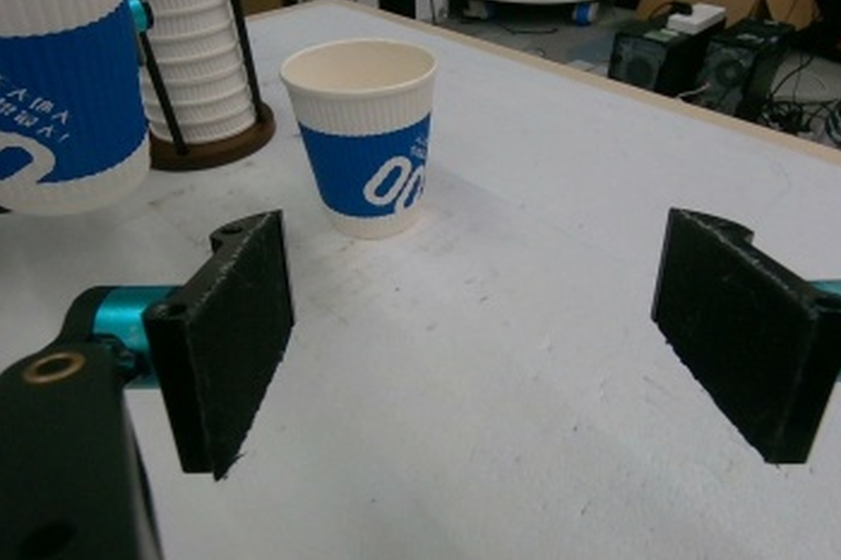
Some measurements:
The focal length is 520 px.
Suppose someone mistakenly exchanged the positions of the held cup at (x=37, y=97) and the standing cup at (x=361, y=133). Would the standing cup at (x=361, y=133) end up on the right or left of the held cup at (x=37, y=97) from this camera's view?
left
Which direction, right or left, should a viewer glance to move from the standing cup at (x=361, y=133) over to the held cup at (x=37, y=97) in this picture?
left
